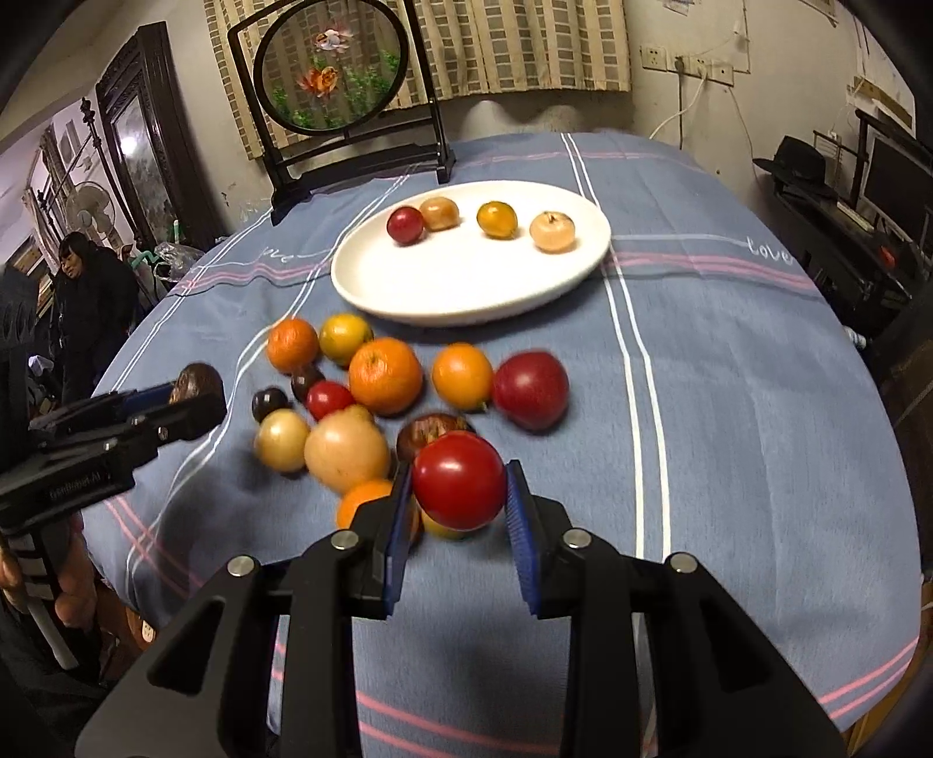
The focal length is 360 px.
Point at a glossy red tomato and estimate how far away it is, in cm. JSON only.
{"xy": [458, 480], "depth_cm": 10.3}
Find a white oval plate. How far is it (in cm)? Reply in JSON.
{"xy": [409, 295], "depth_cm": 29.7}
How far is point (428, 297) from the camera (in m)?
0.291
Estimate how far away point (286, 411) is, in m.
0.193
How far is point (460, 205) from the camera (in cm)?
38.5
